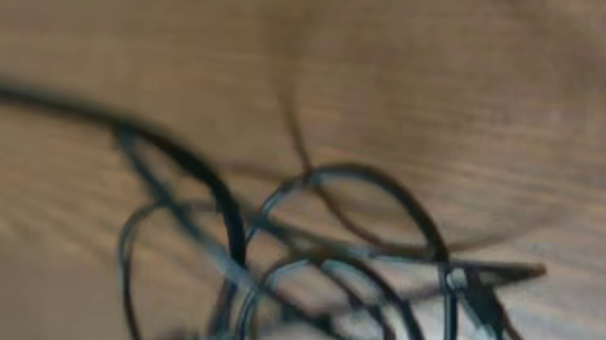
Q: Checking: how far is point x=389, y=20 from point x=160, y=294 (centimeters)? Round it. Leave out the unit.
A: 20
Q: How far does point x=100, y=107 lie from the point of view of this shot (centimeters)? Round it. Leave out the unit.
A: 39
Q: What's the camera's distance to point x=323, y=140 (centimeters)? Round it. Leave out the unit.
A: 32
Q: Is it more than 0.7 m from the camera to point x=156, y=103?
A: No
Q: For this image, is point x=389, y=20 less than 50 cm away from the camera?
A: Yes
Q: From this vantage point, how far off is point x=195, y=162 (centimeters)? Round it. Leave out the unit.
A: 36
